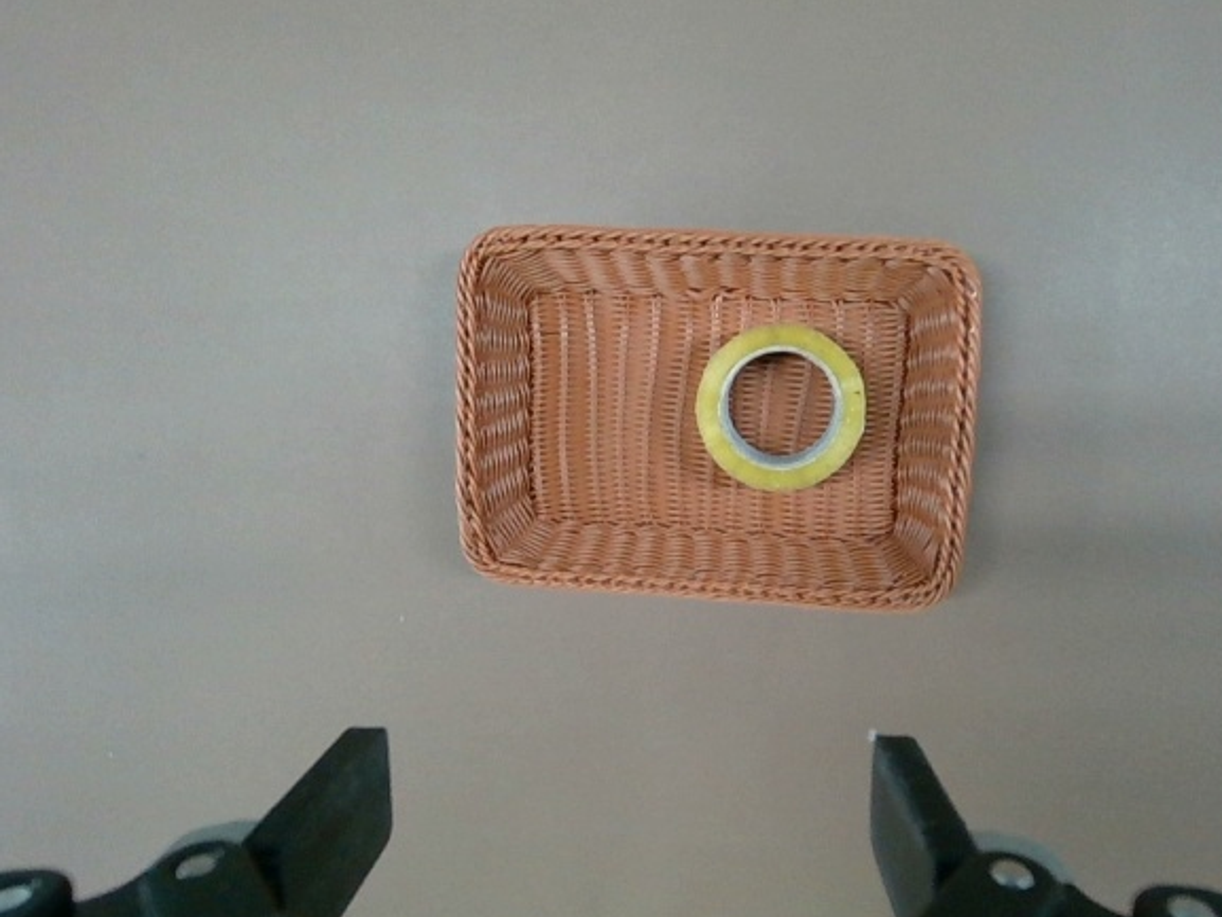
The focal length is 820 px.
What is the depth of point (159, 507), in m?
0.652
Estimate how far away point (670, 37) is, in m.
0.572
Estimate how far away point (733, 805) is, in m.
0.639
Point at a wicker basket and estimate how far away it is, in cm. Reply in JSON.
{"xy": [589, 483], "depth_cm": 62.0}
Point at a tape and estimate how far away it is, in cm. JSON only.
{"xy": [759, 471], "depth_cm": 56.1}
